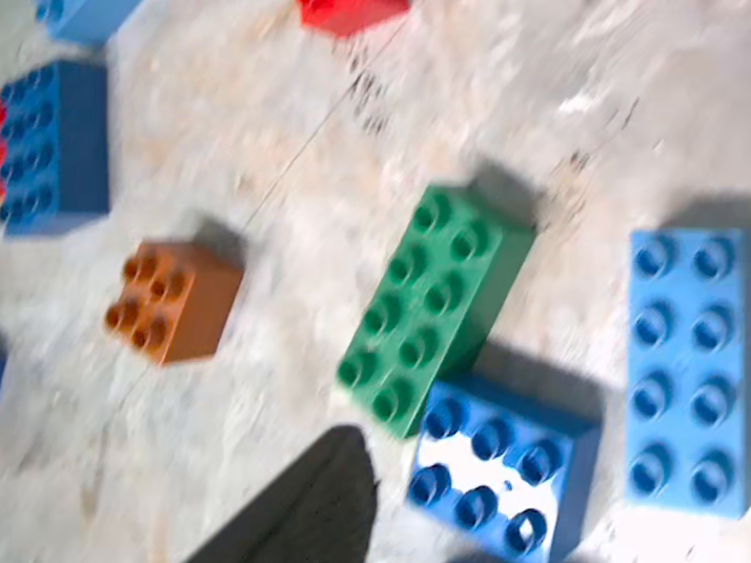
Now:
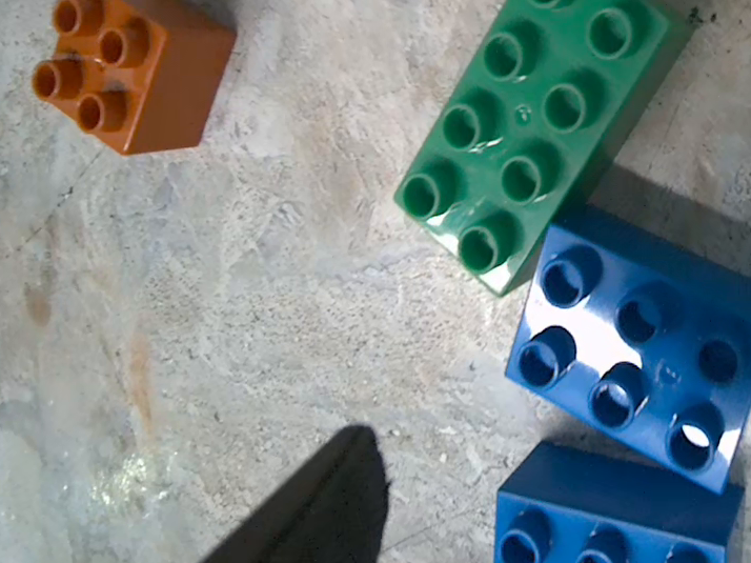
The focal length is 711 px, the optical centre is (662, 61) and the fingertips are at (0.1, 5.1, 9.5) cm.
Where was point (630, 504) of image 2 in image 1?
out of view
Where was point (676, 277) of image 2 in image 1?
[513, 410]
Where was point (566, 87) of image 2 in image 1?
[438, 284]
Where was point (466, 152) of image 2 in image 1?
[378, 337]
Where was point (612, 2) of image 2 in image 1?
[466, 224]
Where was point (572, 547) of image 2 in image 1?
out of view
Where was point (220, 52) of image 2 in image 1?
[232, 285]
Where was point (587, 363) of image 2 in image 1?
[456, 487]
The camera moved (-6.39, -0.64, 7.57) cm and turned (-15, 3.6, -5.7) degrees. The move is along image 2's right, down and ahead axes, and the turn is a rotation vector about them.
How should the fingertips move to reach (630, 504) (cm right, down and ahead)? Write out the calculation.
Match in image 1: out of view, so can't triangulate
Estimated depth ≈ 14.4 cm
Right of the camera ≈ -0.7 cm
Down from the camera ≈ 8.4 cm
From the fingertips = (right, down, depth) - fingertips = (-0.7, 8.4, 14.4) - (0.1, 5.1, 9.5) = (-0.8, 3.3, 4.9) cm
Is that point where the fingertips would close? no
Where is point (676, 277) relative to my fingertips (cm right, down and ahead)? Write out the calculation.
Match in image 1: (513, 410)
Lens distortion: small
With the camera's turn undone = (513, 410) rotated by (15, -3.6, 5.7) degrees = (457, 188)
Parallax in x = 457 - 676 = -219 px
Pixels from centre = 457 - 662 = -205 px
Depth = (focal length · move right - pixels from centre · move ahead) / parallax = (711 · (-6.39) - (-205) · 7.57) / (-219) = (-4543.29 - (-1551.85)) / (-219) = -2991.44 / (-219) = 13.7 cm
Right of the camera ≈ 0.3 cm
Down from the camera ≈ 3.9 cm
From the fingertips = (right, down, depth) - fingertips = (0.3, 3.9, 13.7) - (0.1, 5.1, 9.5) = (0.2, -1.2, 4.2) cm
Is that point where the fingertips would close? no
